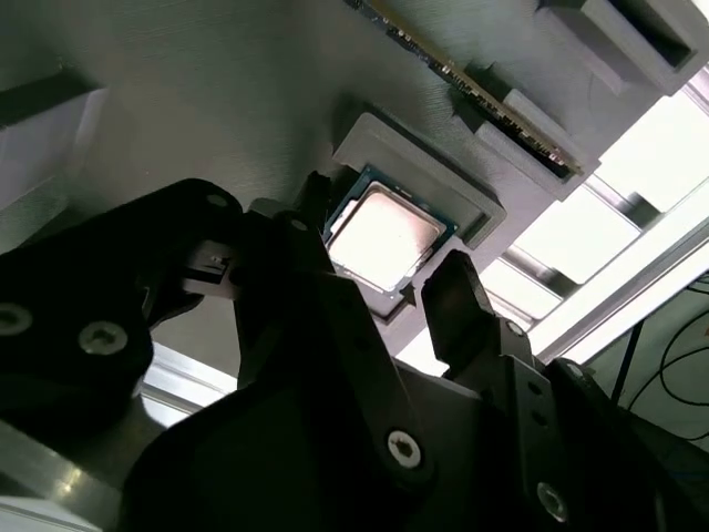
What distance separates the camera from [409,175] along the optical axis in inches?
5.39

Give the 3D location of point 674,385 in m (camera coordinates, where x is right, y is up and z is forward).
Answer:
(0.920, -0.350, 1.244)

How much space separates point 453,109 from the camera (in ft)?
0.441

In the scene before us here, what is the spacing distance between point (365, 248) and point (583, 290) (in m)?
0.100

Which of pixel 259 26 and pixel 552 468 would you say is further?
pixel 259 26

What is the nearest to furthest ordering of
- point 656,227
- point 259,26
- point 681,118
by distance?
point 259,26 → point 681,118 → point 656,227

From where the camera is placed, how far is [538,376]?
3.96 inches

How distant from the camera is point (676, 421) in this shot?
1334 millimetres

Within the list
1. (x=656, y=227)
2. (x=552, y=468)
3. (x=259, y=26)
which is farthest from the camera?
(x=656, y=227)

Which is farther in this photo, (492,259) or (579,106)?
(492,259)

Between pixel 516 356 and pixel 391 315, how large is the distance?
6.5cm

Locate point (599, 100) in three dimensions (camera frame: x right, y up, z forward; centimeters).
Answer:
(7.5, 5.0, 13.3)

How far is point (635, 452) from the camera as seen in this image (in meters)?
0.088

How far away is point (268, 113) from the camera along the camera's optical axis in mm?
136

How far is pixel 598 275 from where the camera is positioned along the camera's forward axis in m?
0.178

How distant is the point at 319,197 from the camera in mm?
132

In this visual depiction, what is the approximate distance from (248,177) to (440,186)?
64 millimetres

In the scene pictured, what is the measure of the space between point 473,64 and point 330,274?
79mm

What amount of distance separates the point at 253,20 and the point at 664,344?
136.8cm

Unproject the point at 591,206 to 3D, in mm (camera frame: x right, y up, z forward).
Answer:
(88, 21, 161)

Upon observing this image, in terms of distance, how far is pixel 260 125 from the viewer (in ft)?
0.454

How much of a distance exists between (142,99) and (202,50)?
0.99 inches

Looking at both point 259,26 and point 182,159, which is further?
point 182,159
